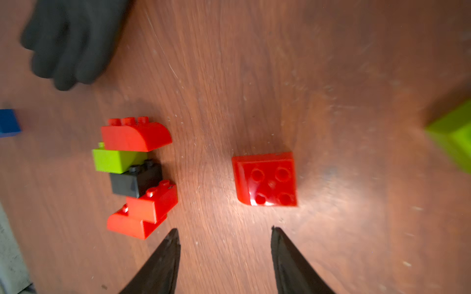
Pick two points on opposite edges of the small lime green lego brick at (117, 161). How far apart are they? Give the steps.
True span ~ 2.0 cm
Edge pixels: (115, 173), (120, 150)
Apparent span = sqrt((120 - 115)**2 + (173 - 150)**2) = 24 px
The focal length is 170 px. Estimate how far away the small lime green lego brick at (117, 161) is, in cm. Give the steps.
Distance = focal length * true span / apparent span = 170 * 2.0 / 24 = 14.2 cm
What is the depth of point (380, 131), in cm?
10.7
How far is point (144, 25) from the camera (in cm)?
14.2
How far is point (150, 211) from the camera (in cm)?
13.9
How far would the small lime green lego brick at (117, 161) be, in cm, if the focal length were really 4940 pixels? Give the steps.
Distance = focal length * true span / apparent span = 4940 * 2.0 / 24 = 411.7 cm
